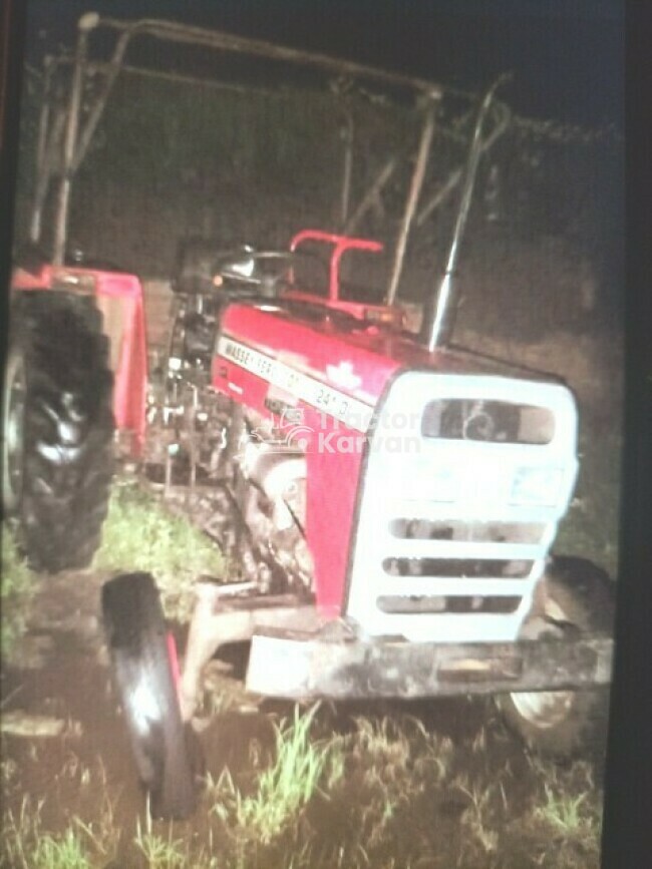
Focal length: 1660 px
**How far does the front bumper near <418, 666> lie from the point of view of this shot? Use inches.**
184.2

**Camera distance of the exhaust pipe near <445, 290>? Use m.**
4.816

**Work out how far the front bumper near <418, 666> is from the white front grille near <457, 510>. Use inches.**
17.8

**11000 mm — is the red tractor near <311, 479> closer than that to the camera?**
yes

